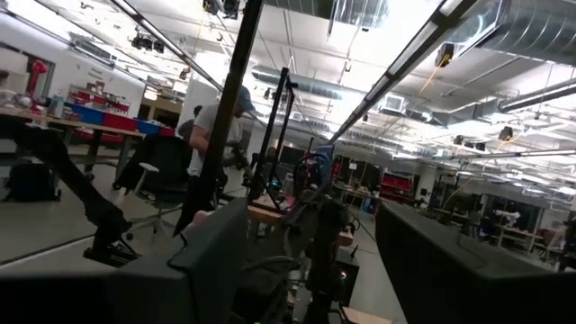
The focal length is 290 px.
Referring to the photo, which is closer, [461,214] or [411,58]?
[411,58]

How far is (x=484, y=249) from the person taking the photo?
0.066 m

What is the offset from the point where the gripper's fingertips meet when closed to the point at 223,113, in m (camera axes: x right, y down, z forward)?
(-0.173, -0.137, 0.645)

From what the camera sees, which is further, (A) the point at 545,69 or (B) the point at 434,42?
(A) the point at 545,69

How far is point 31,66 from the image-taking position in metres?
3.262

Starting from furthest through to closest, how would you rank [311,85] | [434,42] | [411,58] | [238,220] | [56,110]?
[311,85] → [56,110] → [411,58] → [434,42] → [238,220]

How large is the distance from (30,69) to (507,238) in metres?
7.583

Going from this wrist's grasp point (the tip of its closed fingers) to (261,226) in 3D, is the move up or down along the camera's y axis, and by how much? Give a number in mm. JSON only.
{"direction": "down", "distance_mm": 441}

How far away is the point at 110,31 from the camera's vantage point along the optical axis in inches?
200.35

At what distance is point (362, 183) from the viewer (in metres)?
5.473

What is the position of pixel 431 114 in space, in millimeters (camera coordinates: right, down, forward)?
(2683, -834, 5393)

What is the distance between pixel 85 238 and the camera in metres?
2.828

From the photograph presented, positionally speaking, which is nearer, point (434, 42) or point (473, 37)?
point (434, 42)

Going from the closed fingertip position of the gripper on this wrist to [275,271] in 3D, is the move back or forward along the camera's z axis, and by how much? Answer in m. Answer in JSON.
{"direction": "forward", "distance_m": 0.231}

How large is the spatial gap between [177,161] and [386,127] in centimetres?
399.0

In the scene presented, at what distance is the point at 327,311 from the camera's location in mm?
723

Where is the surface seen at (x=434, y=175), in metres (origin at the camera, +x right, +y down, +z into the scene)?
(2.856, 0.294, 5.637)

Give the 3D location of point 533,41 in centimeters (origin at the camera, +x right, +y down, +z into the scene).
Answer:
(201.0, -96.0, 236.6)

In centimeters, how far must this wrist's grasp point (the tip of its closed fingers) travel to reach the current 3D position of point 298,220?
34.8

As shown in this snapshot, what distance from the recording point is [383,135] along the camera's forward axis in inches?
224.04

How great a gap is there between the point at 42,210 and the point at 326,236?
3834 mm

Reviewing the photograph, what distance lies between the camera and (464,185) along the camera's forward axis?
5.551 metres

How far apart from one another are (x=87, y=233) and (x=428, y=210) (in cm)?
536.5

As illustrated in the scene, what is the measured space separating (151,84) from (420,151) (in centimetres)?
532.2

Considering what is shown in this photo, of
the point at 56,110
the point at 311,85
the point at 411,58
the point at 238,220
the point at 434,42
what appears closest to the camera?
the point at 238,220

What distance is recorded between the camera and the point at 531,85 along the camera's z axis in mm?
3883
